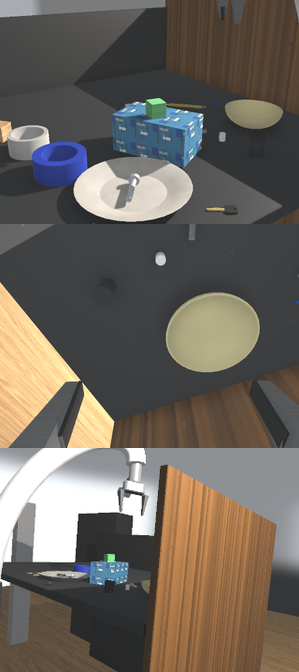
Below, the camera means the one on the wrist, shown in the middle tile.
Q1. The spot at (66, 301) is how far from the camera?
A1. approximately 0.420 meters

Q2. The cap located at (160, 258) vs the bowl located at (212, 332), which is nearer the lens?
A2. the cap

Q3. Between the spot at (101, 433) and the spot at (243, 409), which is further from where the shot was taken?
A3. the spot at (101, 433)

Q4. Is the camera more than 0.27 meters away from the spot at (134, 375)?
A4. yes

